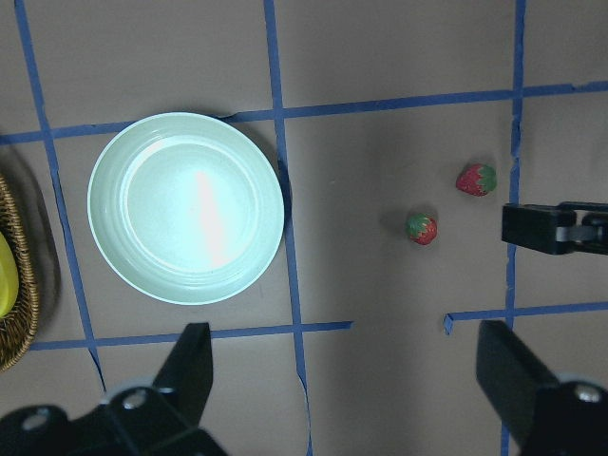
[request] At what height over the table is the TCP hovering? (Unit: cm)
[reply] 31.7
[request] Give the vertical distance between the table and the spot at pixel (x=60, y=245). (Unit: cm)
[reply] 0.0
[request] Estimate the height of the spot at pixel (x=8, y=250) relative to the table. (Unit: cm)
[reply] 2.8
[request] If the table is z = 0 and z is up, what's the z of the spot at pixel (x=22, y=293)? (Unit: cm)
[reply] 2.0
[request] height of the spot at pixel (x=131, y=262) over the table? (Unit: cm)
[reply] 1.6
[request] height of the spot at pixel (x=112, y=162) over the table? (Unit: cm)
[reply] 1.7
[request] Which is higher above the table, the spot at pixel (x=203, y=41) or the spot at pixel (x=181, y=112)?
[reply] spot at pixel (x=181, y=112)
